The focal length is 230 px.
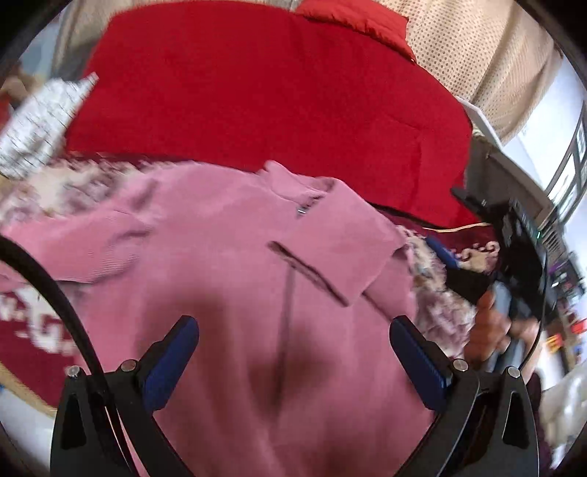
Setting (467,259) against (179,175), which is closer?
(179,175)

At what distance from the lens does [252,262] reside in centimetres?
25.3

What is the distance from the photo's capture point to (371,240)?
0.293 m

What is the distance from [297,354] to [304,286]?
7.9cm

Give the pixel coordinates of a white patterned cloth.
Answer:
(40, 114)

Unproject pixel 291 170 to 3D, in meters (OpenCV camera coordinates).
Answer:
(-0.002, -0.179, 0.473)

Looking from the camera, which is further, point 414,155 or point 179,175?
point 414,155

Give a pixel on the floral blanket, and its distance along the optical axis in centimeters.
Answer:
[437, 305], 31.7 centimeters

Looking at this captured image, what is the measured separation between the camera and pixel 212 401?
0.472ft

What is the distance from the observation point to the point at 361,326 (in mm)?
232

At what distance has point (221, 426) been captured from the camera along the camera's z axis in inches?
5.15

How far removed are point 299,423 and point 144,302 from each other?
0.587 ft

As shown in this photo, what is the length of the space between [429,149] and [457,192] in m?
0.484

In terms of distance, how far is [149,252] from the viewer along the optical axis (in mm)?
211

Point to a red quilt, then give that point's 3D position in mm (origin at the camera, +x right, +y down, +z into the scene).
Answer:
(264,103), at (-63, -336, 426)

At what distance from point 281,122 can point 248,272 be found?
1.230ft

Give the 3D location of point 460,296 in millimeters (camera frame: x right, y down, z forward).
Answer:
(207, 55, 217)

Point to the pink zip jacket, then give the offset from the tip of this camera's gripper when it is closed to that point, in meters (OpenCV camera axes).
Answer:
(228, 294), offset (-0.064, 0.007, 0.084)

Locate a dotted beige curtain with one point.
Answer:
(473,48)

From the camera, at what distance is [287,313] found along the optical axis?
0.222m

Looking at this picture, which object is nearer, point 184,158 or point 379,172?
point 184,158

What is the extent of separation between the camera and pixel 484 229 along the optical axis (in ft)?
1.747
